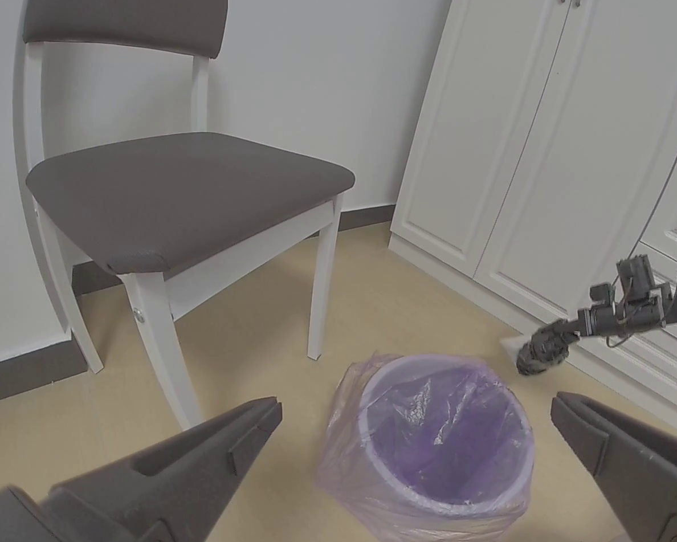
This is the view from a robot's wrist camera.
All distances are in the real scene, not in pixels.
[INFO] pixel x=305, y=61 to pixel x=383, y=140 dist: 48.1 centimeters
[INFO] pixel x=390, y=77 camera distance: 98.9 centimeters
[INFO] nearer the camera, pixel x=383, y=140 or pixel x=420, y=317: pixel x=420, y=317
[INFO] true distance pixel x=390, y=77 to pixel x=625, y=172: 88.7 centimeters
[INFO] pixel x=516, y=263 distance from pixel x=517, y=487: 71.1 centimeters
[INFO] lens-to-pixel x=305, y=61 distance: 78.7 centimeters
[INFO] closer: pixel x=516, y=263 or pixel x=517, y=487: pixel x=517, y=487
